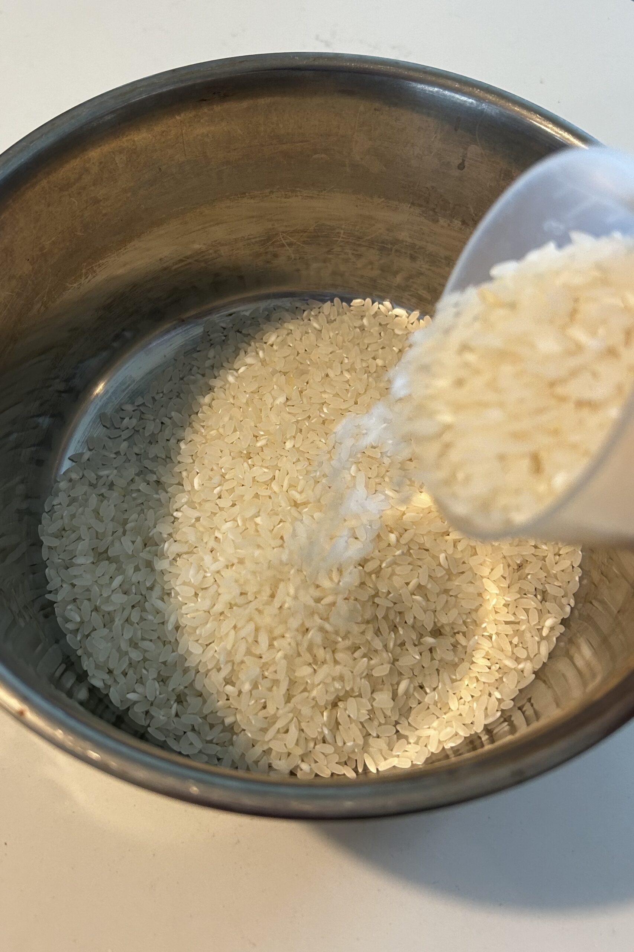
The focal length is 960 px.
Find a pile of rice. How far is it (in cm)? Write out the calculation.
Pixel: (273, 565)
Endpoints: (102, 421), (509, 706)
Span in the image = sqrt((509 - 102)**2 + (706 - 421)**2) = 497 px
True span ~ 14.5 cm
Depth = focal length * true span / span in the image = 960 * 14.5 / 497 = 28.0 cm
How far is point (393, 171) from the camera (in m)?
0.30
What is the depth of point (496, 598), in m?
0.28
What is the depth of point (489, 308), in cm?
23.0
